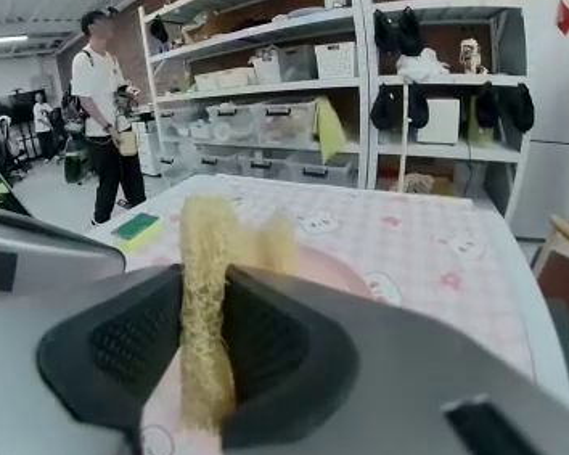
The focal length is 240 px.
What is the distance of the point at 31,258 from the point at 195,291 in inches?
3.02

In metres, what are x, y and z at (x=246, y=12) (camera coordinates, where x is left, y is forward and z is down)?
(0.220, 1.675, -1.975)

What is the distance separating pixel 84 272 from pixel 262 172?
5.963 ft

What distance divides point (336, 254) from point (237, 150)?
1.685 metres

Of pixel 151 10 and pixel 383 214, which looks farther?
pixel 151 10

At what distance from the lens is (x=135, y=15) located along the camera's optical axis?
1.977m

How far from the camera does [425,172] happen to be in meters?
1.796

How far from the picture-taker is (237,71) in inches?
60.16

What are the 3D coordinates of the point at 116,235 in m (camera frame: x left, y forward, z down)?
(0.303, 0.388, 0.033)

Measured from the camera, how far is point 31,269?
75 millimetres

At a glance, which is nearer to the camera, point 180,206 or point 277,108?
point 180,206

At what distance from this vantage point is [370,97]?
4.438 feet

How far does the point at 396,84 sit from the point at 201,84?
1.460m

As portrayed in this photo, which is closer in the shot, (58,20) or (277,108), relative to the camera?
(277,108)

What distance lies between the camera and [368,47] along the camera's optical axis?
1.189 metres

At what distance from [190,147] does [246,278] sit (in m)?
2.251

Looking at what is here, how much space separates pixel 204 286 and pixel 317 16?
1.665 metres

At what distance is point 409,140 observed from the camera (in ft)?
4.915

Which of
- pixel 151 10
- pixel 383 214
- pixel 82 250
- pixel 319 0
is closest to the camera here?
pixel 82 250

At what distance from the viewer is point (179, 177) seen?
2210 mm

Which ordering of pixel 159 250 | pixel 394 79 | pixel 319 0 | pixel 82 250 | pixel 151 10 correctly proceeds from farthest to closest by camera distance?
pixel 151 10 → pixel 319 0 → pixel 394 79 → pixel 159 250 → pixel 82 250

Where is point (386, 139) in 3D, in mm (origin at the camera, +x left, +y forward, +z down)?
(-681, 1527, -523)

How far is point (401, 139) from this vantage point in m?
1.518
